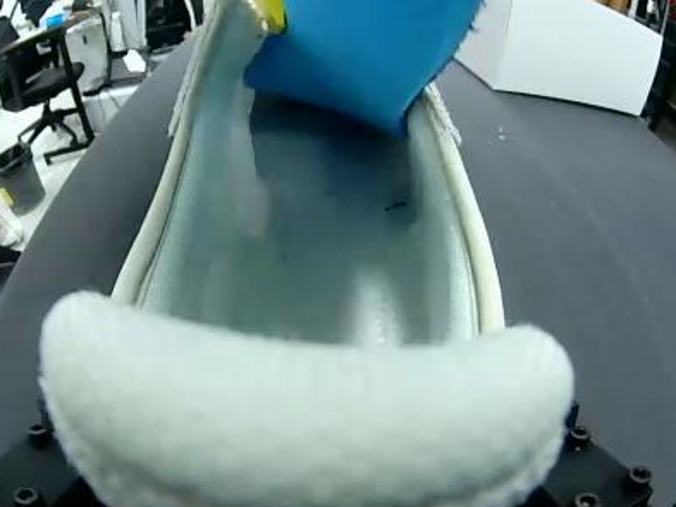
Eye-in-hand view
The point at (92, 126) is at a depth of 152.1 centimeters.
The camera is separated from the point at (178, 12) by 299.8 centimeters.
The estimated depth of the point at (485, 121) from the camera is 29.7 centimeters.
